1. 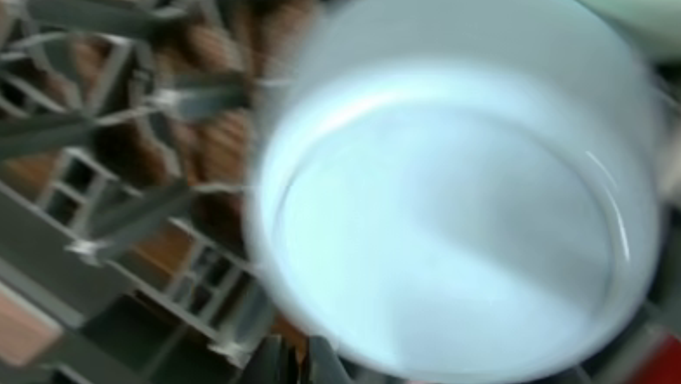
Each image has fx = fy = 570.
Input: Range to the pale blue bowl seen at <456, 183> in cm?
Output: 14.1 centimetres
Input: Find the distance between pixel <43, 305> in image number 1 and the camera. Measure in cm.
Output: 21.1 centimetres
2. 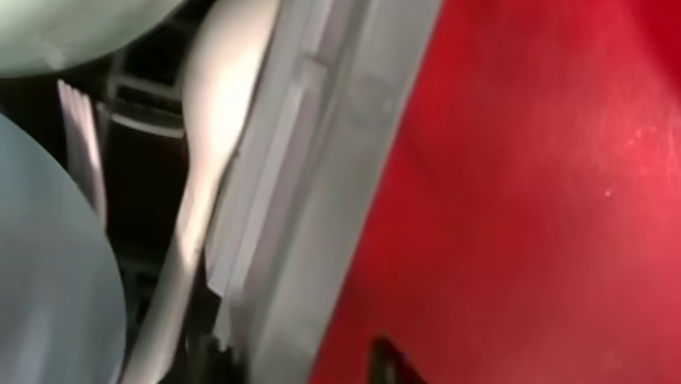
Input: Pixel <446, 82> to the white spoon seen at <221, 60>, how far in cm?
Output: 8.4 centimetres
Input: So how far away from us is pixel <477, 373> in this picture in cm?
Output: 21.4 centimetres
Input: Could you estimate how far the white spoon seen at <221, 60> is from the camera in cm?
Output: 12.1 centimetres
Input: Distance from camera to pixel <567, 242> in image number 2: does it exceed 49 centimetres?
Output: no
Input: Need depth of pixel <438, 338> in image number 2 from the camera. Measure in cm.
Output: 20.6 centimetres
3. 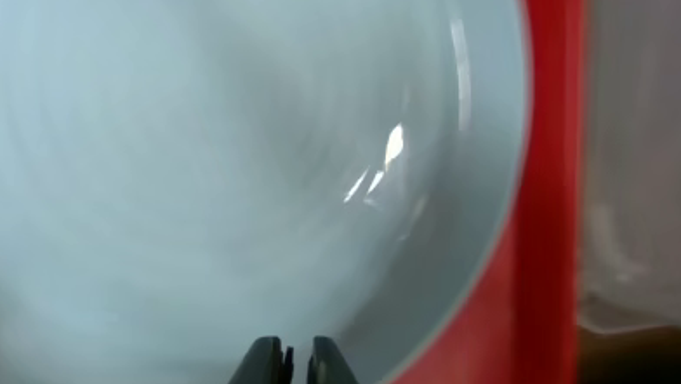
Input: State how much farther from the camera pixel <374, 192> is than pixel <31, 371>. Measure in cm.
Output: 4.1 centimetres
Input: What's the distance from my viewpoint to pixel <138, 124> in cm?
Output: 13.9 centimetres
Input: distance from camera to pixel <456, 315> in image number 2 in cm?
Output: 20.5 centimetres
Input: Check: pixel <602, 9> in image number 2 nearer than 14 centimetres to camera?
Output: no
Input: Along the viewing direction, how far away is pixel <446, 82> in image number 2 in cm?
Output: 18.0 centimetres
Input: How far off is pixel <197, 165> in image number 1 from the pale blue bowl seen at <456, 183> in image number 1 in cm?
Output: 13.7 centimetres
